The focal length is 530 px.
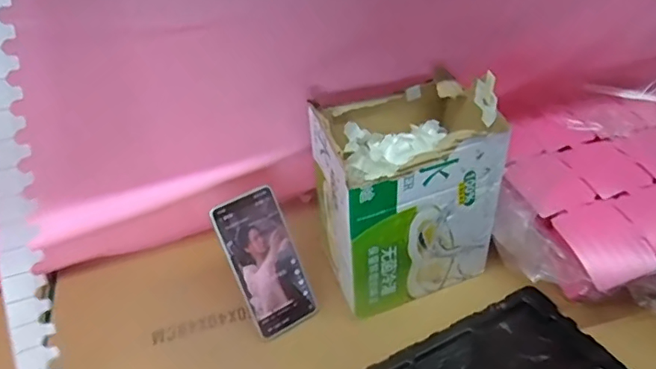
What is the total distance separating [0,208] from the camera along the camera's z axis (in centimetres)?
36.0

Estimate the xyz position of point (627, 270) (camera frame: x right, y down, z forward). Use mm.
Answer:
(317, 91, 557)

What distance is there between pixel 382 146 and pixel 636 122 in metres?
0.406

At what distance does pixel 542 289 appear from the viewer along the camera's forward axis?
2.090ft

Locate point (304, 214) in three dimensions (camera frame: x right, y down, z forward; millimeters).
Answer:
(-35, 43, 773)

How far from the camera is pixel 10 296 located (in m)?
0.384

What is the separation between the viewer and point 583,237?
58.4 cm

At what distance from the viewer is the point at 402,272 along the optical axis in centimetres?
60.4

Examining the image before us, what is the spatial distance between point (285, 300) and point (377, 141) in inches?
8.80

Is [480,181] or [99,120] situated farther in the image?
[99,120]

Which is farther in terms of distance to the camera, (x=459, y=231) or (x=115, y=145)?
(x=115, y=145)

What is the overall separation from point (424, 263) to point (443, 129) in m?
0.176

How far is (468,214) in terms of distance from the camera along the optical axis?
589mm

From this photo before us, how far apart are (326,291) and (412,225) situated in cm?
17.9

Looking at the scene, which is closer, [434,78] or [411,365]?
[411,365]

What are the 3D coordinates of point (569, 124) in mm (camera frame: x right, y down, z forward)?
(343, -85, 747)

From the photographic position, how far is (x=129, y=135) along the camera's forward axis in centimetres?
67.2

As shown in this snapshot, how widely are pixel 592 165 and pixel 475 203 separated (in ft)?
0.663

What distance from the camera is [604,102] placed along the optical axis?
76.0 centimetres

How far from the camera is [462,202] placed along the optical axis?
57.5 cm

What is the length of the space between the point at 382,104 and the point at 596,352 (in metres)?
0.361
